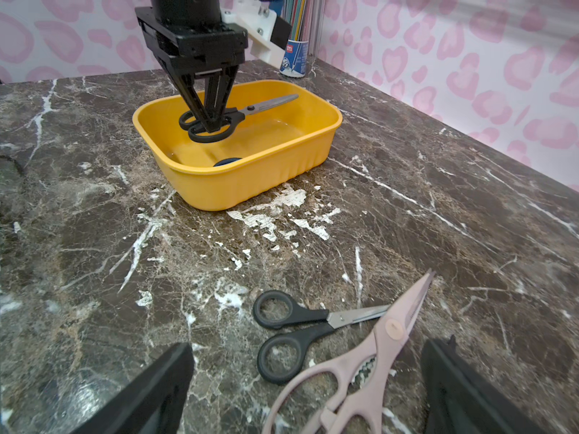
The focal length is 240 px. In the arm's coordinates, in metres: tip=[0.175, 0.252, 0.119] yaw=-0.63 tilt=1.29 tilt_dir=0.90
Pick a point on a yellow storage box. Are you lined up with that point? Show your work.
Yellow storage box: at (295, 121)
Where the gripper would land, going straight down: (286, 418)
Gap right in the image ≈ -0.008 m, after correcting for the viewing angle (in raw pixels, the point is right of the landing spot)
Gap up in the image ≈ 0.376 m
Image right, in the arm's axes = (cos(yaw), sin(yaw)) = (cos(-0.63), sin(-0.63)) = (0.808, -0.589)
Image up, in the arm's axes = (-sin(yaw), cos(yaw)) = (0.589, 0.808)
Move = gap right × image right + gap up × image up = -0.008 × (0.808, -0.589) + 0.376 × (0.589, 0.808) = (0.215, 0.309) m
New position = tip + move = (0.175, 0.252) + (0.215, 0.309) = (0.390, 0.561) m
Length of the move = √(0.215² + 0.309²) = 0.376 m
Lined up (within 0.02 m)? 0.376 ≥ 0.02, so no
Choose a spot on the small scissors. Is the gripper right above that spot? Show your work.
Small scissors: at (300, 338)
Where the gripper would land, going straight down: (286, 418)
Gap right in the image ≈ 0.007 m
Gap up in the image ≈ 0.048 m
Image right, in the arm's axes = (cos(yaw), sin(yaw)) = (cos(-0.63), sin(-0.63)) = (0.808, -0.589)
Image up, in the arm's axes = (-sin(yaw), cos(yaw)) = (0.589, 0.808)
Move = gap right × image right + gap up × image up = 0.007 × (0.808, -0.589) + 0.048 × (0.589, 0.808) = (0.034, 0.035) m
New position = tip + move = (0.175, 0.252) + (0.034, 0.035) = (0.209, 0.287) m
Length of the move = √(0.034² + 0.035²) = 0.049 m
Lined up (within 0.02 m)? 0.049 ≥ 0.02, so no
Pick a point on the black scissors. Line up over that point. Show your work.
Black scissors: at (235, 116)
Where the gripper would land, going straight down: (286, 418)
Gap right in the image ≈ -0.085 m
Gap up in the image ≈ 0.267 m
Image right, in the arm's axes = (cos(yaw), sin(yaw)) = (cos(-0.63), sin(-0.63)) = (0.808, -0.589)
Image up, in the arm's axes = (-sin(yaw), cos(yaw)) = (0.589, 0.808)
Move = gap right × image right + gap up × image up = -0.085 × (0.808, -0.589) + 0.267 × (0.589, 0.808) = (0.089, 0.266) m
New position = tip + move = (0.175, 0.252) + (0.089, 0.266) = (0.264, 0.518) m
Length of the move = √(0.089² + 0.266²) = 0.280 m
Lined up already (within 0.02 m)? 0.280 ≥ 0.02, so no
